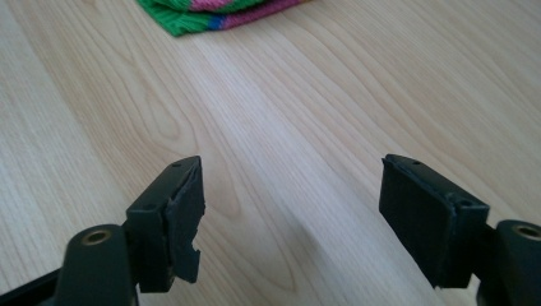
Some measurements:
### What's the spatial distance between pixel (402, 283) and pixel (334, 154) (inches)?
Roughly 2.8 in

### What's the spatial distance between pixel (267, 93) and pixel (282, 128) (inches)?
Roughly 0.9 in

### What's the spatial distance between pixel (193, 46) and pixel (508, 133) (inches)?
Roughly 8.4 in

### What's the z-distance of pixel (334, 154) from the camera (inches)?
Roughly 6.0 in

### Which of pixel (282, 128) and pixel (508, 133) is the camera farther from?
Pixel (508, 133)

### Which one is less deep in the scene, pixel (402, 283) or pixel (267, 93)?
Pixel (402, 283)

